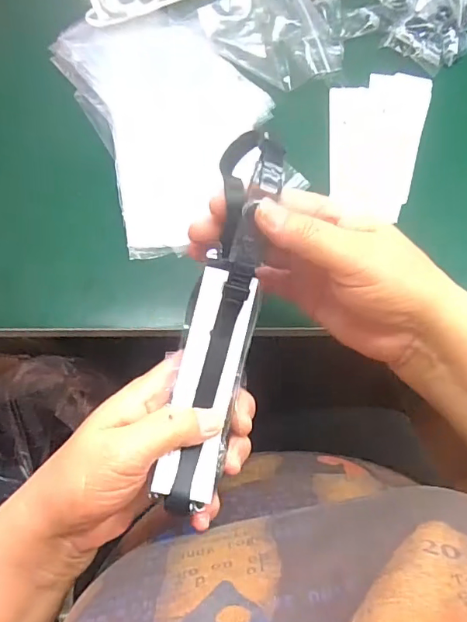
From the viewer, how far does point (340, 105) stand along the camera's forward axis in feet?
1.44

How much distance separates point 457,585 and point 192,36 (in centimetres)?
48.2

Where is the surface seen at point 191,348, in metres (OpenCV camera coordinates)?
(-0.025, 0.023, 0.285)

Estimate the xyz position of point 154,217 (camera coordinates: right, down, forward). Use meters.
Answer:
(-0.067, -0.080, 0.405)

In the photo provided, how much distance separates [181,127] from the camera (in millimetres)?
431

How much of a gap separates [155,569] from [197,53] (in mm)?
433

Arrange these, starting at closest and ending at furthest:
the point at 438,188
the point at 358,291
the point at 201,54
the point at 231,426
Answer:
the point at 358,291
the point at 231,426
the point at 438,188
the point at 201,54

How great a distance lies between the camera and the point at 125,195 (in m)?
0.41

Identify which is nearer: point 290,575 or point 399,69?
point 290,575

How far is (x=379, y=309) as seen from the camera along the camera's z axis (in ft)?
0.85

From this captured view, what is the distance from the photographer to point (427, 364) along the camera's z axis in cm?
28.3

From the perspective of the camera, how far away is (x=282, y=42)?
1.428 ft

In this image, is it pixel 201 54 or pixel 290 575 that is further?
pixel 201 54

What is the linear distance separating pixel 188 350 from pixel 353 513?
12.7 cm

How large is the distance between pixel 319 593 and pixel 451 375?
0.14 meters

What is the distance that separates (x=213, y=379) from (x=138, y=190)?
0.21 meters

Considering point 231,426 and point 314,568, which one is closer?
point 314,568

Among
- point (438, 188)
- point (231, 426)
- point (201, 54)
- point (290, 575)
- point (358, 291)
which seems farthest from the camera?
point (201, 54)

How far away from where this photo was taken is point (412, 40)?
43.1 cm

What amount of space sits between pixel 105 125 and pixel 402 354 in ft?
1.09

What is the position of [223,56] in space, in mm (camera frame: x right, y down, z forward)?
(-9, -240, 447)

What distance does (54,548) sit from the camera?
26.2 cm

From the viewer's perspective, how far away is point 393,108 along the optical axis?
43.6cm
